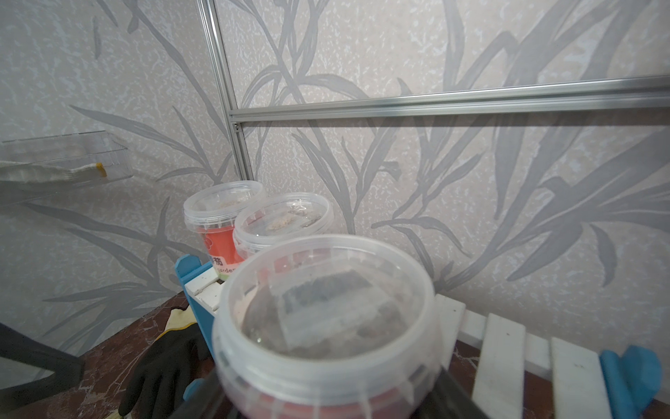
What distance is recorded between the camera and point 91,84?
1.612 ft

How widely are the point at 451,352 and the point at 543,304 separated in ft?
1.385

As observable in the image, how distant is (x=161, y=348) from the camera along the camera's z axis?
46.3 cm

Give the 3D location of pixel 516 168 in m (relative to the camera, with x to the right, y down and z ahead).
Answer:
(0.298, -0.062, 0.371)

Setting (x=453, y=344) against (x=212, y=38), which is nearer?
(x=453, y=344)

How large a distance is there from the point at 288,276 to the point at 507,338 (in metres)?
0.140

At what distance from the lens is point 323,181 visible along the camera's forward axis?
619 millimetres

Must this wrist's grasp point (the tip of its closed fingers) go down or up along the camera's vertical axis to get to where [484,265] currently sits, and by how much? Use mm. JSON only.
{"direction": "down", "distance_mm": 47}

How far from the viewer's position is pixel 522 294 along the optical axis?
1.407ft

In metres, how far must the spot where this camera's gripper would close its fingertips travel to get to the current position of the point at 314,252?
0.035

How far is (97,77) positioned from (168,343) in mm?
537

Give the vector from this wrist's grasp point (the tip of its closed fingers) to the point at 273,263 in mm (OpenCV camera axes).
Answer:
(-23, -31, 1)

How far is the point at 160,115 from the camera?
59.1 cm

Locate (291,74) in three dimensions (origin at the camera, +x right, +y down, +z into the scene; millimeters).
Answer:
(-85, -300, 555)

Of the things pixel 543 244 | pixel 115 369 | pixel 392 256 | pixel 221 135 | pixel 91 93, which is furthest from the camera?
pixel 221 135

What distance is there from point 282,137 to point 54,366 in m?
0.567

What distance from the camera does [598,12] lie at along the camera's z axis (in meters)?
0.274

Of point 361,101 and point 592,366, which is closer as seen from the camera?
point 592,366

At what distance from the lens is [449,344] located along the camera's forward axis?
14.2 centimetres

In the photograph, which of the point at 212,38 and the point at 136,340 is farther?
the point at 212,38

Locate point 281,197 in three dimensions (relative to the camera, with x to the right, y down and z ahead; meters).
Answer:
(-0.037, -0.010, 0.188)

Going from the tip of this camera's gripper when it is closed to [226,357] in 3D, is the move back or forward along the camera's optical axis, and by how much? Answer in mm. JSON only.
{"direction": "back", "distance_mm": 39}

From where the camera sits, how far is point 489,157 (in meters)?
0.387

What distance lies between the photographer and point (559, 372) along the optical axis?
4.82 inches

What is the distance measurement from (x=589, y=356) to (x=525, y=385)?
0.037 metres

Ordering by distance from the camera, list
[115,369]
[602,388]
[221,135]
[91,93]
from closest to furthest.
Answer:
1. [602,388]
2. [115,369]
3. [91,93]
4. [221,135]

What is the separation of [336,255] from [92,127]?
67.0cm
